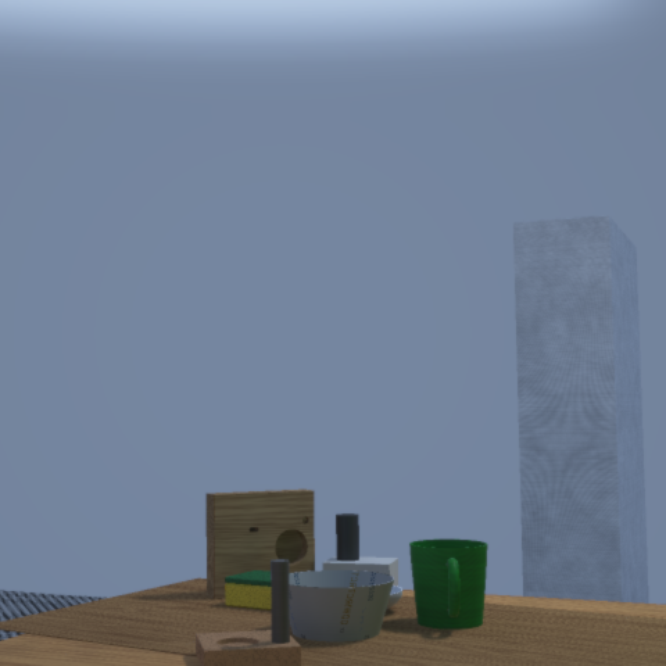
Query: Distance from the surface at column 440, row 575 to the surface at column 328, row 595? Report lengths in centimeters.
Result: 12.0
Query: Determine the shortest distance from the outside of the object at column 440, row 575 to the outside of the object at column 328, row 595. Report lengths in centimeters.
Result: 2.7
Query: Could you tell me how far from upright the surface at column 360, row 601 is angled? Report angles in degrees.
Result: 17
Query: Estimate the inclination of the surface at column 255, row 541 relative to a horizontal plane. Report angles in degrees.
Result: 90
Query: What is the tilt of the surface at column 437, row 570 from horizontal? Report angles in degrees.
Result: 86
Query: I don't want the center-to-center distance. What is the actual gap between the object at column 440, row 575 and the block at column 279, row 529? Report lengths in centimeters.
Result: 19.3
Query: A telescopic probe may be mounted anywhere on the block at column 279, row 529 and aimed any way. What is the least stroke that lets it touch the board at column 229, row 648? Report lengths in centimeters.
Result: 26.1
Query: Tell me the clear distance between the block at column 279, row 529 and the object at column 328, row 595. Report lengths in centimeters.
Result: 16.5
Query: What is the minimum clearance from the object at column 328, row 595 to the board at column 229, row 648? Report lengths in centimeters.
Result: 3.5
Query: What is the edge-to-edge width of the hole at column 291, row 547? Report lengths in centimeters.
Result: 4.0
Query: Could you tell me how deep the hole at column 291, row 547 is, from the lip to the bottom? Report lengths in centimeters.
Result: 1.5
